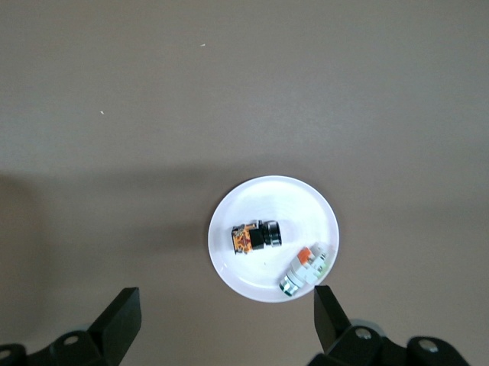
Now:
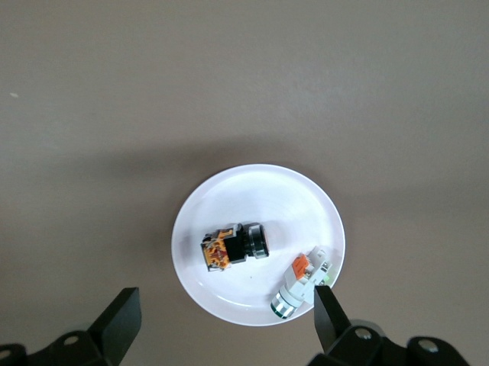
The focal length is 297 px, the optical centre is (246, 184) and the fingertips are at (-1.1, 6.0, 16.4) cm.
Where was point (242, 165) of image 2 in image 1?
[264, 176]
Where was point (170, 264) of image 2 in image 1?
[206, 249]
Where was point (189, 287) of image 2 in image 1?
[218, 268]
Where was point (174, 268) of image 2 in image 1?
[209, 252]
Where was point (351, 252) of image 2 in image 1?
[344, 248]
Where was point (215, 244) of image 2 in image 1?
[242, 233]
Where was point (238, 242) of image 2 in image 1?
[259, 233]
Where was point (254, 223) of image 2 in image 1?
[271, 220]
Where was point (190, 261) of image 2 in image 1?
[220, 247]
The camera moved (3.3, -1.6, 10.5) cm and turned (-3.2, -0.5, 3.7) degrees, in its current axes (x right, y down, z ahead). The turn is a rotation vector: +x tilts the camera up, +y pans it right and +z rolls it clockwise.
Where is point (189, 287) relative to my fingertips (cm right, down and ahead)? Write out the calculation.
Same point in image 1: (218, 268)
Lens distortion: small
Without the rotation = (218, 268) rotated by (3.2, 0.5, -3.7) degrees = (226, 252)
Parallax in x = 226 - 189 = 37 px
Pixels from centre = 226 - 246 = -20 px
Depth = (focal length × move right - pixels from centre × move ahead) / parallax = (297 × 3.3 - (-20) × 10.5) / 37 = (980.1 - (-210)) / 37 = 1190.1 / 37 = 32.2 cm
Right of the camera = (x - centre x) × depth / focal length = (189 - 246) × 32.2 / 297 = -6.2 cm
Down from the camera = (y - centre y) × depth / focal length = (287 - 184) × 32.2 / 297 = 11.2 cm
From the fingertips = (right, down, depth) - fingertips = (-6.2, 11.2, 32.2) - (-1.1, 6.0, 16.4) = (-5.1, 5.2, 15.8) cm
Between the fingers? no
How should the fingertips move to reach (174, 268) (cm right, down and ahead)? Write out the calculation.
Same point in image 1: (209, 252)
Lens distortion: small
Without the rotation = (209, 252) rotated by (3.2, 0.5, -3.7) degrees = (216, 237)
Parallax in x = 216 - 174 = 42 px
Pixels from centre = 216 - 246 = -30 px
Depth = (focal length × move right - pixels from centre × move ahead) / parallax = (297 × 3.3 - (-30) × 10.5) / 42 = (980.1 - (-315)) / 42 = 1295.1 / 42 = 30.8 cm
Right of the camera = (x - centre x) × depth / focal length = (174 - 246) × 30.8 / 297 = -7.5 cm
Down from the camera = (y - centre y) × depth / focal length = (268 - 184) × 30.8 / 297 = 8.7 cm
From the fingertips = (right, down, depth) - fingertips = (-7.5, 8.7, 30.8) - (-1.1, 6.0, 16.4) = (-6.4, 2.7, 14.4) cm
Between the fingers? no
